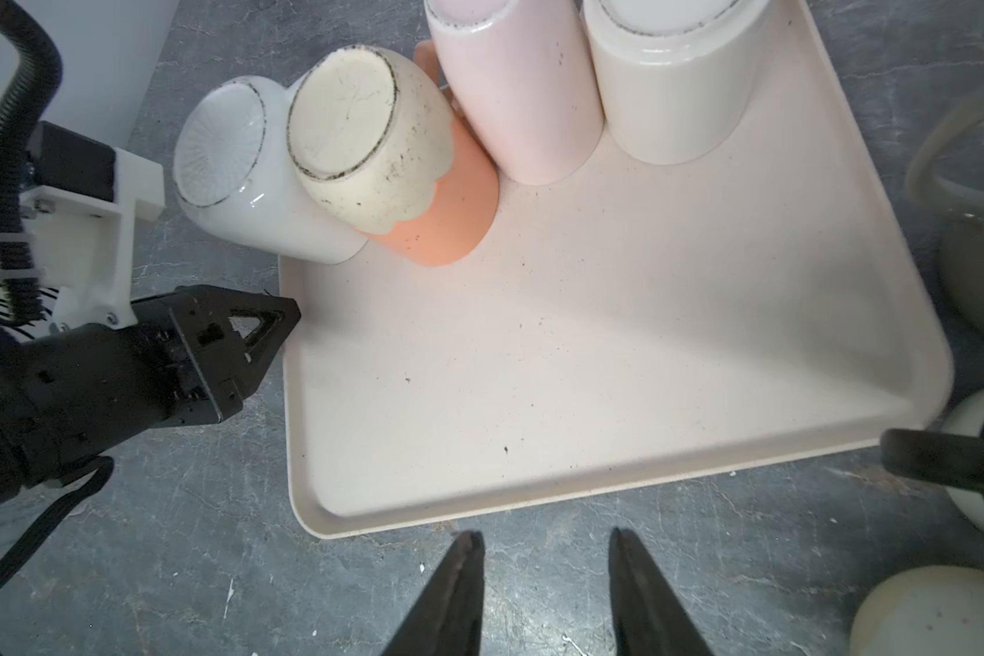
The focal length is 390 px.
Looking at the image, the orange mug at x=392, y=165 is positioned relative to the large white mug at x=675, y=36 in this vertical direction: down.
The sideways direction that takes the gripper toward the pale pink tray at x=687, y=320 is right.
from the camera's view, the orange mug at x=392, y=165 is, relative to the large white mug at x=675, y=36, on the left.
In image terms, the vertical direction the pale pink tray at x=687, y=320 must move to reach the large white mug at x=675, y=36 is up.
